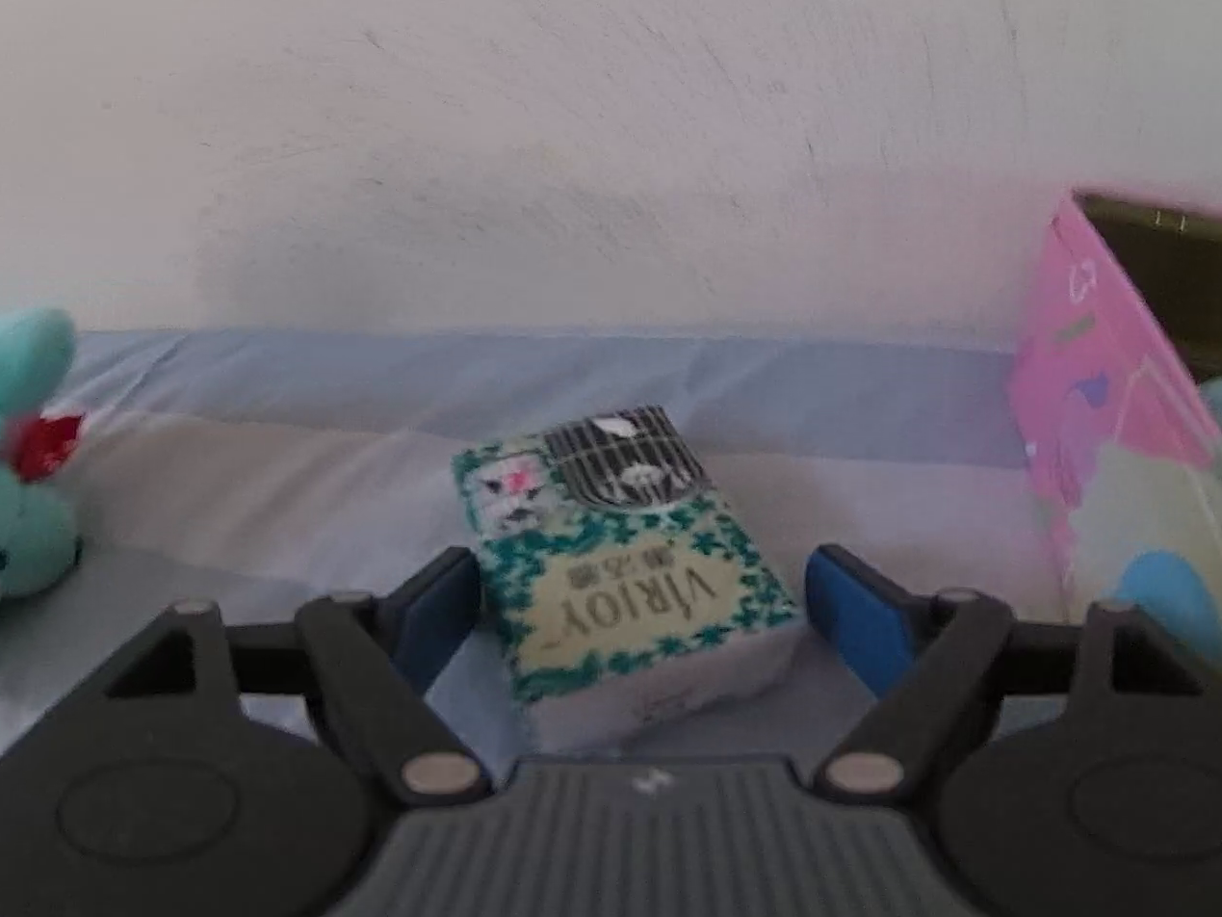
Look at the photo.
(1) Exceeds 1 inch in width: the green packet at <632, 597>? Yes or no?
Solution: yes
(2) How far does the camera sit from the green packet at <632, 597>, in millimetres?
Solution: It's 121 millimetres away.
